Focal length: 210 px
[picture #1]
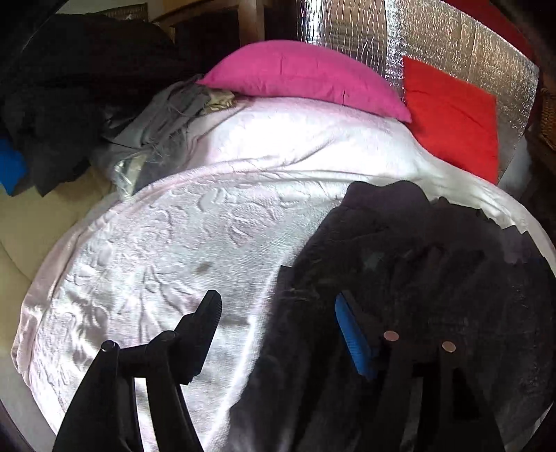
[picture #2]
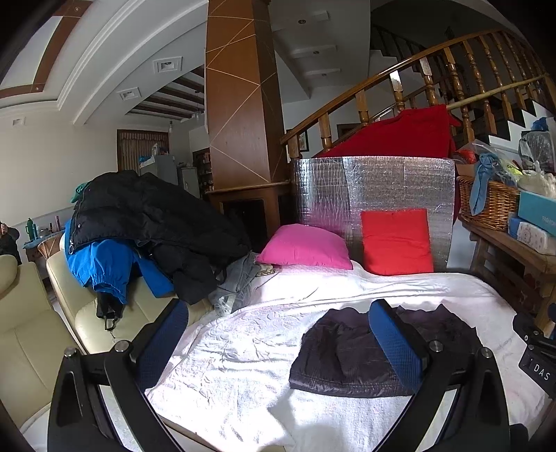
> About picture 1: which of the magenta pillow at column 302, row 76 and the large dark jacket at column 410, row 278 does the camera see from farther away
The magenta pillow.
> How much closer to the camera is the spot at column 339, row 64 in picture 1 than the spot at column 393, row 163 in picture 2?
775 millimeters.
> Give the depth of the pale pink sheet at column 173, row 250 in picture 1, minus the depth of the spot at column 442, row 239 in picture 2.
-795 millimeters.
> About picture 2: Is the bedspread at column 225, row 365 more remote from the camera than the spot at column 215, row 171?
No.
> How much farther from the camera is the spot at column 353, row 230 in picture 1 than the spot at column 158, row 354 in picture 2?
107 millimeters.
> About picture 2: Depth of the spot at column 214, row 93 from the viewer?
About 1072 millimeters.
